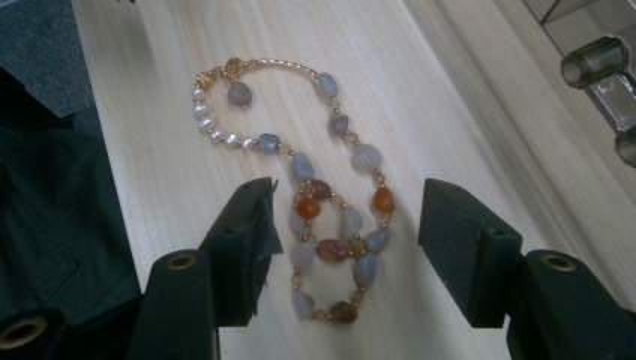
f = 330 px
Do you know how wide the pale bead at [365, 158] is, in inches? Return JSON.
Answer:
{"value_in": 0.4}
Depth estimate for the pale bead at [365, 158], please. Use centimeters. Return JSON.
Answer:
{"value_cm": 12.6}
